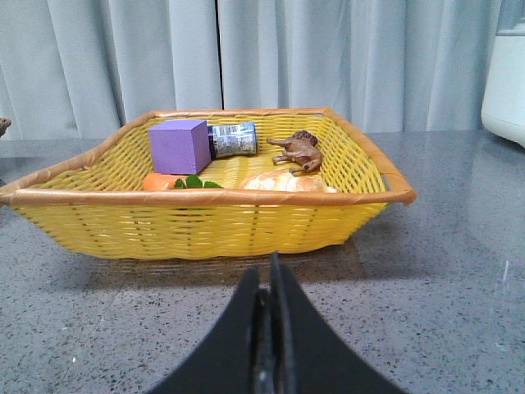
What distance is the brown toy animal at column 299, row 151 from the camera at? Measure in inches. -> around 20.8 in
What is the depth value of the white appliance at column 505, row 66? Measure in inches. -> around 23.8 in
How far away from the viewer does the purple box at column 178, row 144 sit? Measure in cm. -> around 51.1 cm
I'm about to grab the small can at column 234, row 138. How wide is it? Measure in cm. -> around 4.4 cm
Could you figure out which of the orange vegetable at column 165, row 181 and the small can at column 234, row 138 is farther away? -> the small can
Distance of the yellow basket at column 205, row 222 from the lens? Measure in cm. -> around 27.9 cm
